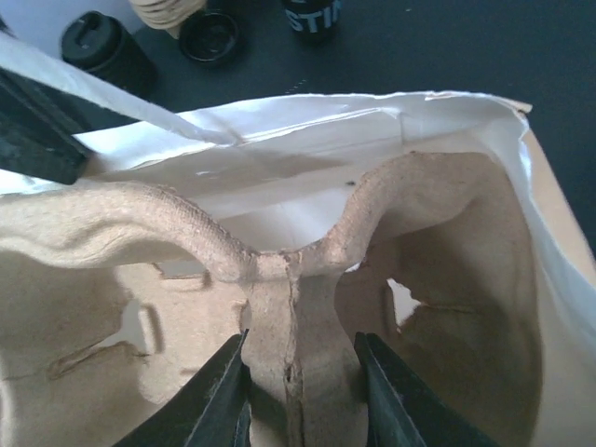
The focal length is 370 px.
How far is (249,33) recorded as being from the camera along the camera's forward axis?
511 millimetres

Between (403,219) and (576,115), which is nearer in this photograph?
(403,219)

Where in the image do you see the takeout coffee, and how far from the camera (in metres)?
(101,45), 0.434 metres

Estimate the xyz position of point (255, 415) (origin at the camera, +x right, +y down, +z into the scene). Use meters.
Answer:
(-0.009, 0.043, 0.082)

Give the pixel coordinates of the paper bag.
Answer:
(307, 168)

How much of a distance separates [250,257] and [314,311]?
19 millimetres

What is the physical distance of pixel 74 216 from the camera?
9.1 cm

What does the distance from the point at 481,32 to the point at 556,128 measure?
15.3 cm

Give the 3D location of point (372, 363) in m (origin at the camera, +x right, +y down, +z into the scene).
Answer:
(0.016, 0.029, 0.075)

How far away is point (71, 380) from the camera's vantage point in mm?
138

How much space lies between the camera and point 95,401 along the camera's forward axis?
14.1 cm

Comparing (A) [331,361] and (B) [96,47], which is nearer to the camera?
(A) [331,361]

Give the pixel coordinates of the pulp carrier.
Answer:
(447, 242)

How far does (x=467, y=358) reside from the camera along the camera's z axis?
0.138 meters

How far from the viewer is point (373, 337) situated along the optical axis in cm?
8.6

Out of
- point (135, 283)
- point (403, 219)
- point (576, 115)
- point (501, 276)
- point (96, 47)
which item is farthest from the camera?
point (96, 47)

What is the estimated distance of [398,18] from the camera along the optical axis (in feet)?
1.551

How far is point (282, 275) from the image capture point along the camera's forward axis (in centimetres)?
7.5

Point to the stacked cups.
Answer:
[169,10]

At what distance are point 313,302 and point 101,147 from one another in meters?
0.070

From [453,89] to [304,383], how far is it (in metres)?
0.438
